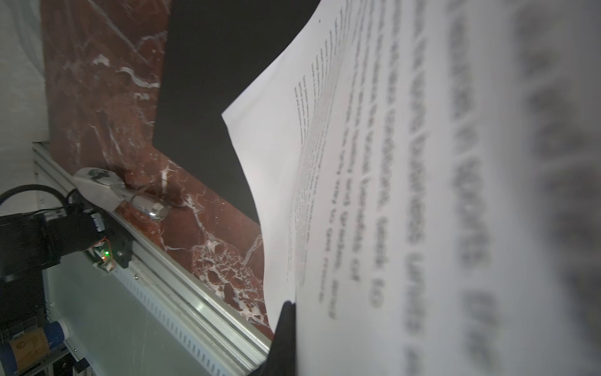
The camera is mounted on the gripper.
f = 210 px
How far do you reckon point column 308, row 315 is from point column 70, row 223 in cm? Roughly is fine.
Just about 48 centimeters.

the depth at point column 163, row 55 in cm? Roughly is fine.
Its depth is about 27 centimeters.

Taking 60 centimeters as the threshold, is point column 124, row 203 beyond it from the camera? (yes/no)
no

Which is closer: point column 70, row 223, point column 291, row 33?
Point column 291, row 33 is in front.

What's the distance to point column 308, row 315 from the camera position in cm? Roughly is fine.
Depth: 10 centimeters.

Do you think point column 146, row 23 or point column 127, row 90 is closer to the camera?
Point column 146, row 23 is closer to the camera.

